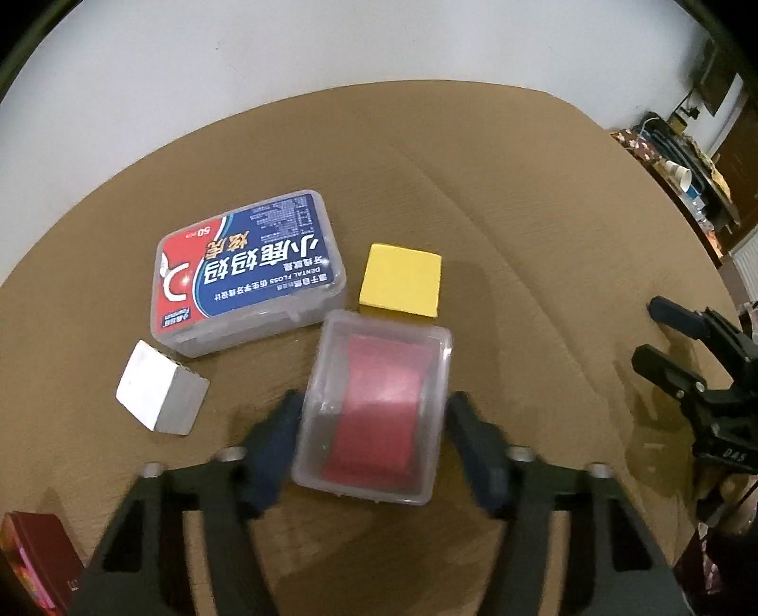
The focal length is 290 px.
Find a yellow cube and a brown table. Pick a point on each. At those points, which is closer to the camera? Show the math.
Yellow cube: at (401, 280), depth: about 10.0 cm
Brown table: at (521, 228), depth: about 15.9 cm
Compare the depths: 10.0 < 15.9
Closer to the camera: yellow cube
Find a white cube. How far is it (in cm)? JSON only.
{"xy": [159, 391], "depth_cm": 8.2}
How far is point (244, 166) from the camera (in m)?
0.174
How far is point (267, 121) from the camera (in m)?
0.204
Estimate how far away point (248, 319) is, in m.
0.101
